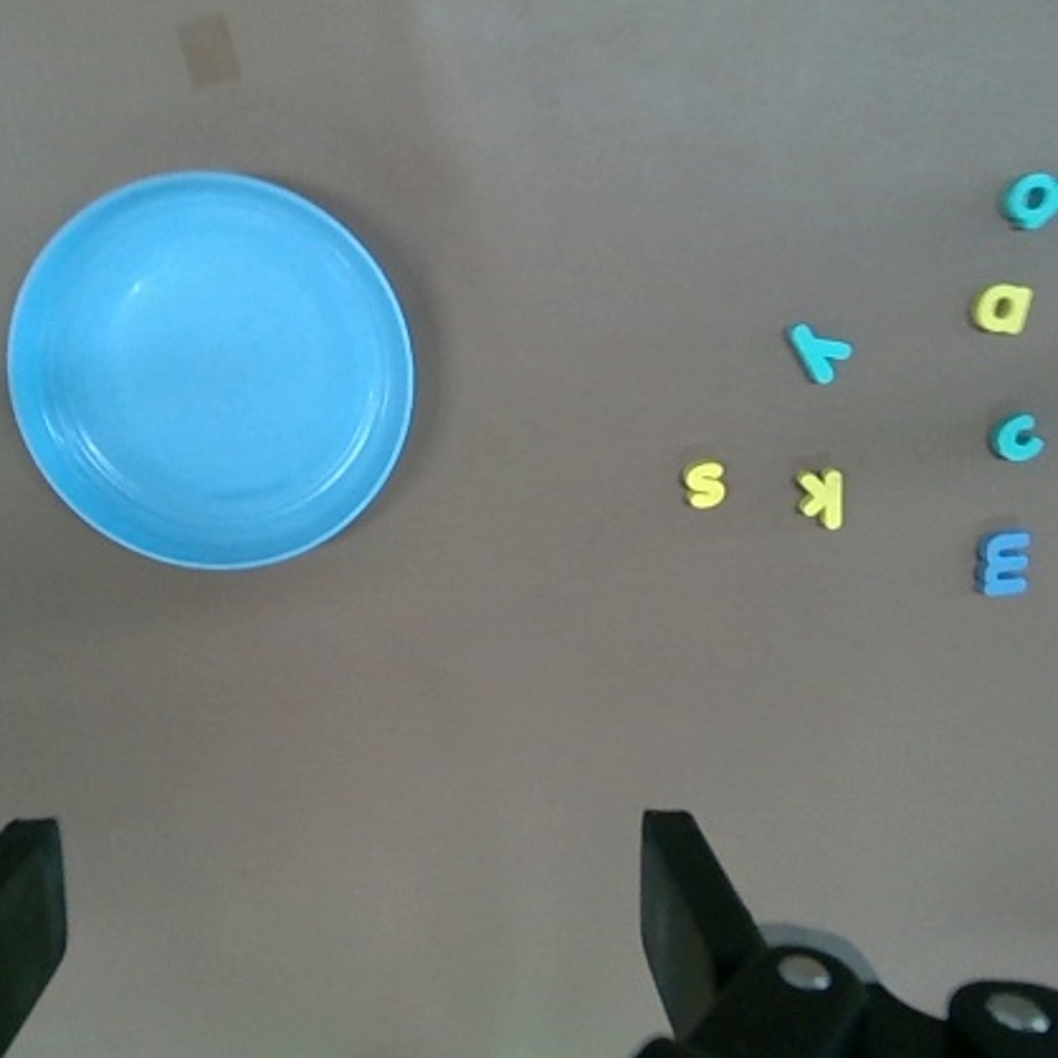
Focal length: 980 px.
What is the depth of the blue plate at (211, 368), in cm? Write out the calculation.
True span: about 19.6 cm
Opposite edges: (8, 370), (411, 370)
Span in pixels = 411 - 8 = 403 px
Distance = focal length * true span / span in pixels = 980 * 19.6 / 403 = 47.7 cm
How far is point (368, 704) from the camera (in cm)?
55.8
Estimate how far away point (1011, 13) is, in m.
0.47
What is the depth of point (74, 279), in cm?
47.4
